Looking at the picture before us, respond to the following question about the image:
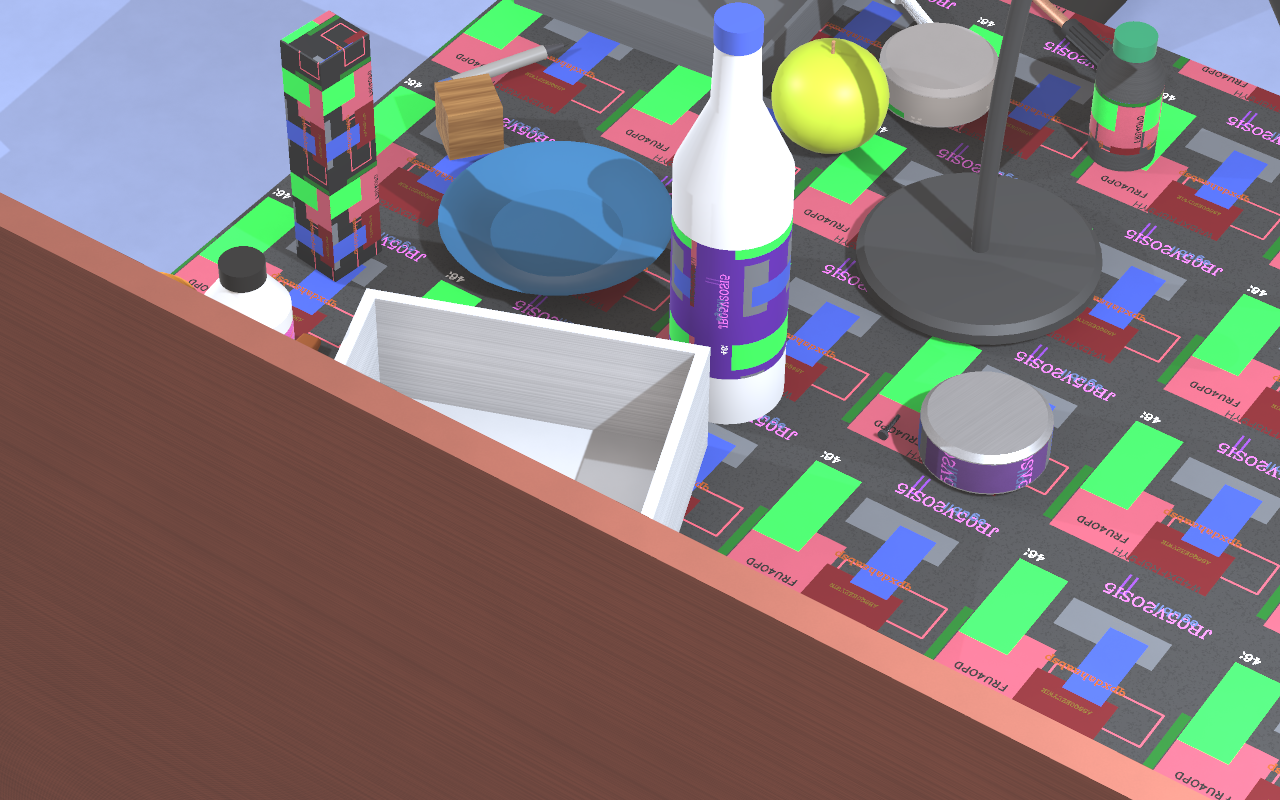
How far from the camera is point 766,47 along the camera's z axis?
2.455 metres

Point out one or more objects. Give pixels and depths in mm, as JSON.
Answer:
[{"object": "bottle", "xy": [734, 229], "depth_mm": 2111}, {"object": "plate", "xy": [556, 218], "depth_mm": 2367}]

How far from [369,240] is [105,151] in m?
1.284

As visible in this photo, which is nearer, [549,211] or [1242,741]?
[1242,741]

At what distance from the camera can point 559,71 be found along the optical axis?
98.04 inches

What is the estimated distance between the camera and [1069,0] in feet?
11.791

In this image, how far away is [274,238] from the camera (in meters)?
2.355

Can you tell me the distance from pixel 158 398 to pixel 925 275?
700 mm

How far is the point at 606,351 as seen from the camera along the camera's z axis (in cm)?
216.7

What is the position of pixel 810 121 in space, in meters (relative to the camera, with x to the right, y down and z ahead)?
(0.118, -0.193, 2.380)

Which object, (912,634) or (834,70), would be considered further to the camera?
(834,70)

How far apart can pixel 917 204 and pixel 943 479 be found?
0.837ft

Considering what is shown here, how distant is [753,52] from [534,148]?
1.245 ft

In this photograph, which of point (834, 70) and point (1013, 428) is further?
point (834, 70)

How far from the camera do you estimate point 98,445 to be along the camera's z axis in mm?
1831

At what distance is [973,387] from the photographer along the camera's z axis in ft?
7.228

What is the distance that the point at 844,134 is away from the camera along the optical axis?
238.4 centimetres

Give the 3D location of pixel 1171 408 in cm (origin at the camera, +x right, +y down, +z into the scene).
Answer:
(34.7, 0.6, 224.1)
